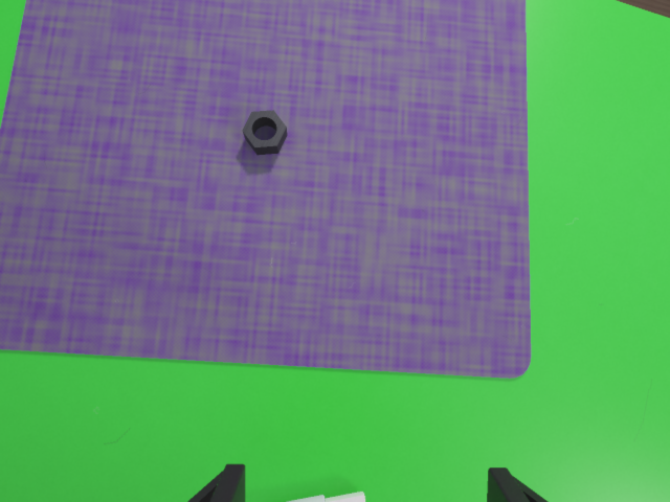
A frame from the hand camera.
Query: How far must the fingertips go to be at the nut?
Result: 173 millimetres.
Query: From the tips of the fingers, how far is it to the spot at pixel x=442, y=283?
Result: 115 millimetres.
Query: Which way is the spot at pixel x=273, y=192 from the fingertips, left or right, and how far?
Result: Left: 41 millimetres.
Query: Determine the vertical component, in the gripper camera image, of the spot at pixel x=506, y=269's offset from the gripper's pointing line.
Result: Up: 54 millimetres.
Query: Left or right of the claw is the spot at pixel x=506, y=269?
Result: Right.
Query: In the camera's picture, would you move the gripper up or down to point at the spot at pixel x=273, y=192?
Result: Up.
